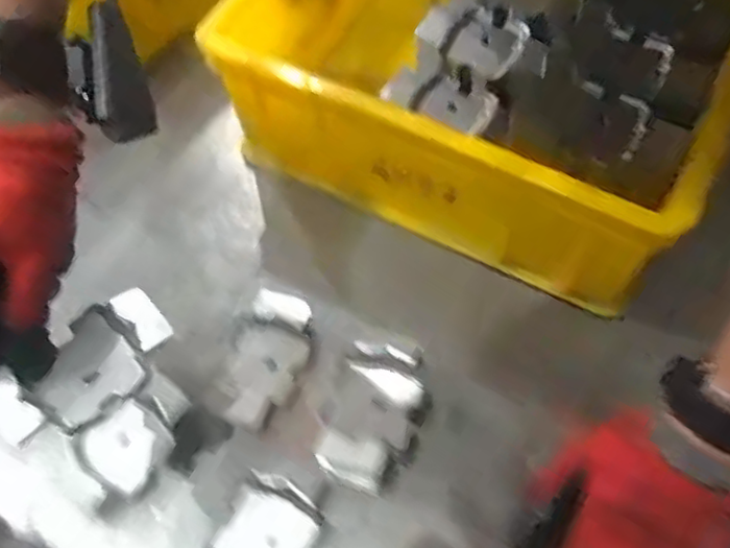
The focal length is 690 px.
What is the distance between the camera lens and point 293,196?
0.54m

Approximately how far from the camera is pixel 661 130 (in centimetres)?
43.4

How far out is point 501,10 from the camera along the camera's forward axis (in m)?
0.54

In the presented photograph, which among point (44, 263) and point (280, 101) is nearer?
point (44, 263)

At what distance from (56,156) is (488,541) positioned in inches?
12.66

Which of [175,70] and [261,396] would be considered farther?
[175,70]

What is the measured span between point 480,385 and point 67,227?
27.6 cm

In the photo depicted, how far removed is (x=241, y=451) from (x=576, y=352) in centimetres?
22.8

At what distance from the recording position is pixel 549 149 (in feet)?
1.47

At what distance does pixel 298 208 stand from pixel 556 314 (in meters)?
0.21

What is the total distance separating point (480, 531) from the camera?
1.367 feet

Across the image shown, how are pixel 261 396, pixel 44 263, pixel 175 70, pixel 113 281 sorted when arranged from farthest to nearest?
1. pixel 175 70
2. pixel 113 281
3. pixel 261 396
4. pixel 44 263

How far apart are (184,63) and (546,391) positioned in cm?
40.4

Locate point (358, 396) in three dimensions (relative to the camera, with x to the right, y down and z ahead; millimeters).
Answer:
(-4, 74, 419)

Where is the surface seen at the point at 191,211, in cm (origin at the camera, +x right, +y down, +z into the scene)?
(-13.8, -5.0, 54.6)

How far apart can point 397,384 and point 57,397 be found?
19.0 cm

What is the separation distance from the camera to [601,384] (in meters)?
0.44

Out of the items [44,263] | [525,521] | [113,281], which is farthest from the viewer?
[113,281]

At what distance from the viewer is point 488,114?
0.51 metres

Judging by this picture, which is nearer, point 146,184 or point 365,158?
point 365,158

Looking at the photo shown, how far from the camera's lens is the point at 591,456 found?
41.8cm

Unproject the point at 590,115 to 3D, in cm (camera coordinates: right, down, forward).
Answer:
(14.7, -10.4, 44.9)

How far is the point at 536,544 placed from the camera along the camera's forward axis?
1.311 ft
